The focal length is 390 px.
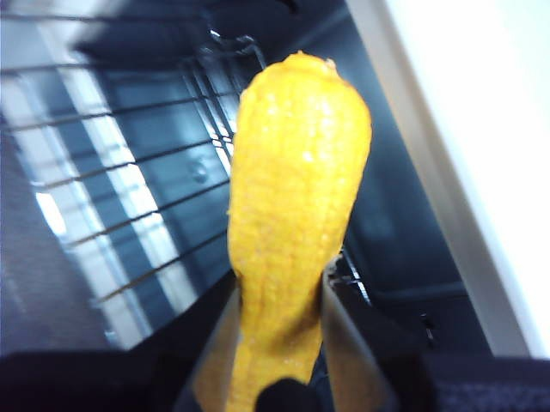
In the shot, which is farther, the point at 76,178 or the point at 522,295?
the point at 76,178

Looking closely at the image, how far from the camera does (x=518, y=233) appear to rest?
111mm

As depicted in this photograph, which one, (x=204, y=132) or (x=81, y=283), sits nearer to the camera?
(x=81, y=283)

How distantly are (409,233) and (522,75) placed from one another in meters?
0.210

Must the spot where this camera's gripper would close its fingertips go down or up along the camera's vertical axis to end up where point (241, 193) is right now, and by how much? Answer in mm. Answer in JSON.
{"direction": "up", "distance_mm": 30}

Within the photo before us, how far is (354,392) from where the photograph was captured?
98 millimetres

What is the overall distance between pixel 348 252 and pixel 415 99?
9.93 inches

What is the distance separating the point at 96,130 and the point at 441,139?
19.6 cm

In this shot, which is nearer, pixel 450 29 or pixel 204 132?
pixel 450 29

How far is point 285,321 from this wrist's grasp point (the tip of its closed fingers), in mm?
15

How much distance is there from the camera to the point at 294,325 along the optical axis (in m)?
0.136

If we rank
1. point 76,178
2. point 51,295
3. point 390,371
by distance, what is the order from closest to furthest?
1. point 390,371
2. point 51,295
3. point 76,178

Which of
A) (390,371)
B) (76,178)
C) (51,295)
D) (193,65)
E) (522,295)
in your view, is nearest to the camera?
(390,371)

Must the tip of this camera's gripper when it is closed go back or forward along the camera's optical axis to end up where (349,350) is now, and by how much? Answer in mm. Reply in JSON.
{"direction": "back", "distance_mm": 34}

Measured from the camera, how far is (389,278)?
34.4 cm

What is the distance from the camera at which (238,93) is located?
0.977ft

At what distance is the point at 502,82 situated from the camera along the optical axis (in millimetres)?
120

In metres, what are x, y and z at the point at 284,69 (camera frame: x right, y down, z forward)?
(0.001, -0.040, 0.115)

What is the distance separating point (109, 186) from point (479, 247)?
20.2 cm

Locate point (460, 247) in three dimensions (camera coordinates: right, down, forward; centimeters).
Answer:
(5.5, 1.3, 12.0)

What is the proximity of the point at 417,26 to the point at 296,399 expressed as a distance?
0.391 feet

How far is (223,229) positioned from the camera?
0.278 m

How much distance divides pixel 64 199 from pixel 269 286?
14.6 cm

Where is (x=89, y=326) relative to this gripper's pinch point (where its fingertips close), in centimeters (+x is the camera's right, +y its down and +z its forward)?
(-10.2, 3.9, 7.4)

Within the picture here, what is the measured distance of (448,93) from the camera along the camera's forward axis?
111 millimetres

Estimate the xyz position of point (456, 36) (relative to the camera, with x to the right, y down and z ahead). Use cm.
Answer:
(5.0, -4.9, 11.2)

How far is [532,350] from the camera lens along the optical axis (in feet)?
0.364
